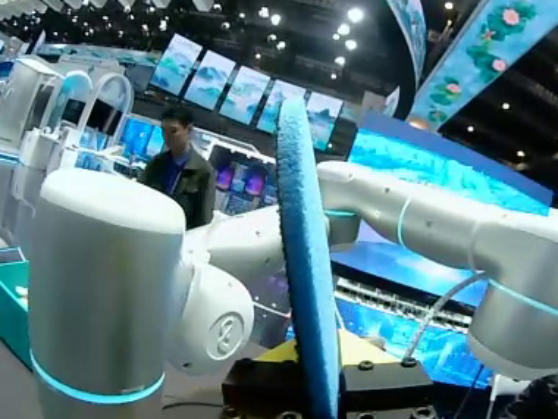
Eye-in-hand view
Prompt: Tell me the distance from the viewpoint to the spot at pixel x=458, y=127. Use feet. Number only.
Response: 19.6

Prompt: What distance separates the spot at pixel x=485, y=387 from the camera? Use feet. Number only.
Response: 6.3

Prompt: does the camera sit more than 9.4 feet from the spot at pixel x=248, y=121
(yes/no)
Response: yes

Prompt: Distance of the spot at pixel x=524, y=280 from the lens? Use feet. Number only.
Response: 0.8

